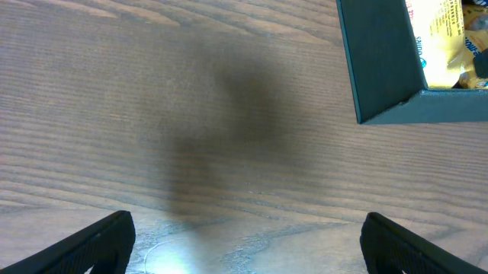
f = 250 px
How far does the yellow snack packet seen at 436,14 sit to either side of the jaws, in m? Right by 0.151 m
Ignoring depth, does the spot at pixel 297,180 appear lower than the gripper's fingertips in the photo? No
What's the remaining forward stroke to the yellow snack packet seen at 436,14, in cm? About 14.6 cm
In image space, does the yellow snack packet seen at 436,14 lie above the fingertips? Yes
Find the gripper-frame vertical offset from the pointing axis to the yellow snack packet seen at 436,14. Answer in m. Up by 0.074 m
